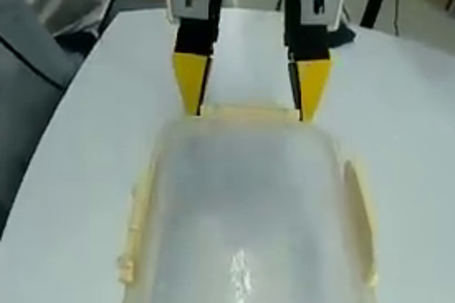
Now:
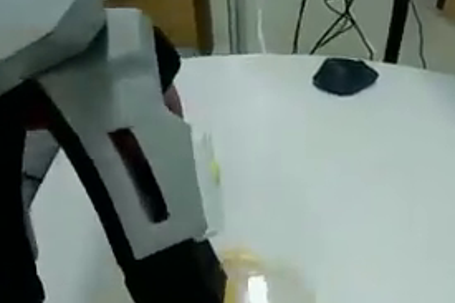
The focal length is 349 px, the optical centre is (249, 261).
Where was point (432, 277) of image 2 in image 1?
[399, 179]
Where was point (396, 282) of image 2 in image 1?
[371, 178]
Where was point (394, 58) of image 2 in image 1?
[370, 24]
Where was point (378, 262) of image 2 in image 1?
[357, 163]
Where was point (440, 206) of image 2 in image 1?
[406, 134]
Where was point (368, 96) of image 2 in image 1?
[345, 52]
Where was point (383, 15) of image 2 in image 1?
out of view
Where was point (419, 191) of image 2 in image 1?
[388, 121]
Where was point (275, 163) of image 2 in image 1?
[275, 90]
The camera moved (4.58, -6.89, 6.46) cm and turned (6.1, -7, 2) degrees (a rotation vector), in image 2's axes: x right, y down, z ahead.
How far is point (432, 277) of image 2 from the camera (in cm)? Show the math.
Match in image 1: (399, 179)
Lens distortion: too large to triangulate
Depth ≈ 25.0 cm
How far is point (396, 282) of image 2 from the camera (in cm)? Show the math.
Match in image 1: (371, 178)
Lens distortion: too large to triangulate
Depth ≈ 24.9 cm
